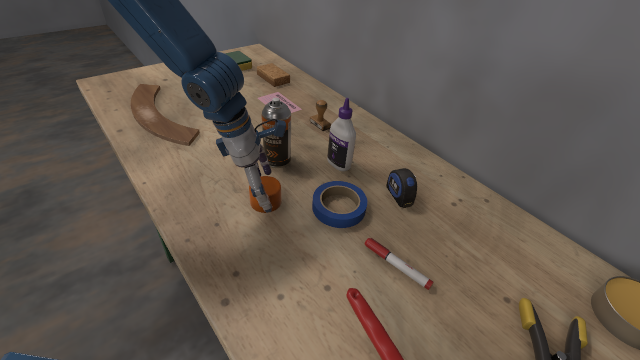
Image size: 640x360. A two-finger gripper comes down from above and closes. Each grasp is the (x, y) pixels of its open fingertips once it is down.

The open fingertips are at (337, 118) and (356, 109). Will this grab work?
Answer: Yes

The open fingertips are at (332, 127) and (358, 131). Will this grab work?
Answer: No

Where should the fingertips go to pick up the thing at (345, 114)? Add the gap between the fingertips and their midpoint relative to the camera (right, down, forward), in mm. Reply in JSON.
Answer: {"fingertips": [[332, 111], [357, 115]], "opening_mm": 54, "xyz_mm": [53, -140, 729]}

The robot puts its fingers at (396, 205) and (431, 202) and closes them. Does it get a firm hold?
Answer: No

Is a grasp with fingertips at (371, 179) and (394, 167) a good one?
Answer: No

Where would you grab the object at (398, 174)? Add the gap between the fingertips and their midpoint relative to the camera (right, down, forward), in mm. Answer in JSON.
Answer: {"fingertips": [[384, 175], [421, 193]], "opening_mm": 87, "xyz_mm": [175, 9, 732]}

